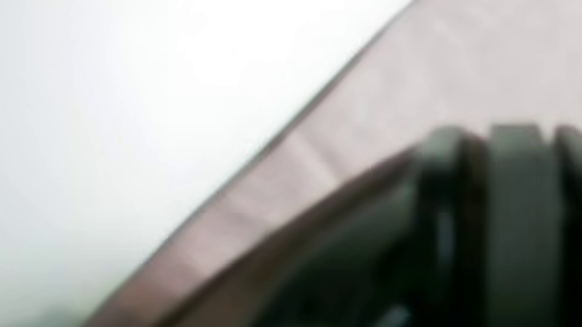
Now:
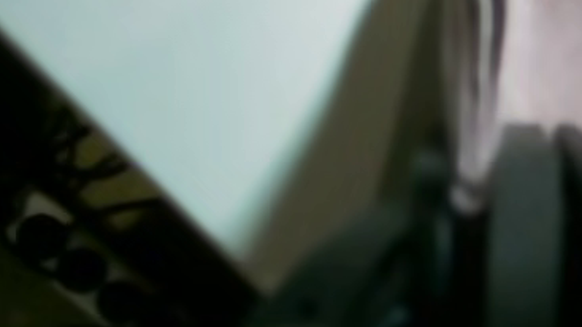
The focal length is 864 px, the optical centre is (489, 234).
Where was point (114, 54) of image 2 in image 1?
out of view
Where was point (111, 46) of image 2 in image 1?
out of view
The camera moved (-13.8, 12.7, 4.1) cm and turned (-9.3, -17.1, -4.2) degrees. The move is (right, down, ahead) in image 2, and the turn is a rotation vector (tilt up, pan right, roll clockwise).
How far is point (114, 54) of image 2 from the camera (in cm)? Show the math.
Match in image 1: out of view, so can't triangulate
Depth ≈ 12.1 cm
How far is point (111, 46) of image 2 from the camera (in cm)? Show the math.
Match in image 1: out of view, so can't triangulate
Depth ≈ 12.1 cm
